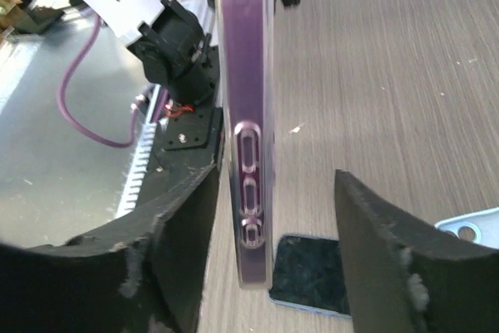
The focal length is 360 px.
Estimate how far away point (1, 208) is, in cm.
52.9
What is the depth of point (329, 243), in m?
0.370
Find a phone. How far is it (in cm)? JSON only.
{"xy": [307, 289], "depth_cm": 35.0}
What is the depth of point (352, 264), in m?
0.109
